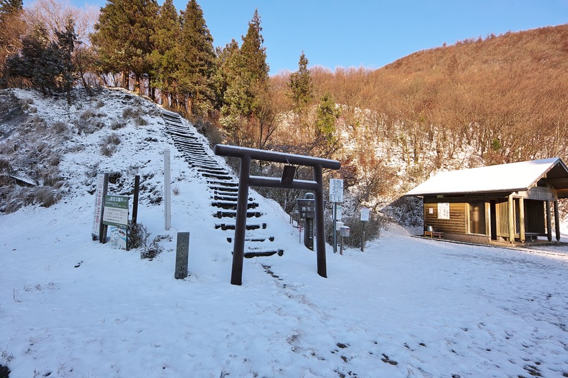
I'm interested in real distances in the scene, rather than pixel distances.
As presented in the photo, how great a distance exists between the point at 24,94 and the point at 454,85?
37.1 meters

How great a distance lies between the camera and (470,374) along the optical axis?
100 inches

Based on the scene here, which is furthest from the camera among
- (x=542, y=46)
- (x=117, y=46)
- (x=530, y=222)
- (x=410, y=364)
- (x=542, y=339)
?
(x=542, y=46)

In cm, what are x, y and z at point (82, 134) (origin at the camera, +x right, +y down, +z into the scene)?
(-1088, -295, 1323)

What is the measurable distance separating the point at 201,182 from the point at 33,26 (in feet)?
67.8

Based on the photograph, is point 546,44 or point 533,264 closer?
point 533,264

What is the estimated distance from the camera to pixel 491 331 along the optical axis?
354 cm

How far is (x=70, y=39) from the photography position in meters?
16.1

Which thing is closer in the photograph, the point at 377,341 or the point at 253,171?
the point at 377,341

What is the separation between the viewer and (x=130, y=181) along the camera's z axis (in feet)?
32.3

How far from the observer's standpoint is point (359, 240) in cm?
1127

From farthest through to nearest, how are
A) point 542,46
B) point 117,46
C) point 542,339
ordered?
1. point 542,46
2. point 117,46
3. point 542,339

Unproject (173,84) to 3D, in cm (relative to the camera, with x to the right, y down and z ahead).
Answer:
(-902, -852, 1998)

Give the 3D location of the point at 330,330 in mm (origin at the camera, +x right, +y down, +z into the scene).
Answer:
(609, 1833, 3184)

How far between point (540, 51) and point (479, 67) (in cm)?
998

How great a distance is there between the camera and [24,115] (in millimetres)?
13398

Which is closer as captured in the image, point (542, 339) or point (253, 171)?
point (542, 339)

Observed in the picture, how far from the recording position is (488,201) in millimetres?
13227

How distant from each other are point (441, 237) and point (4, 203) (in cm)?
2112

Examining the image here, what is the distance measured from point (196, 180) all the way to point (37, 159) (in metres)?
7.76

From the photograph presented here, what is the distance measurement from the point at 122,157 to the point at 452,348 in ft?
43.5

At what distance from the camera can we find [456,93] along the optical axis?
25594 millimetres

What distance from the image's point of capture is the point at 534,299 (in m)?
4.98
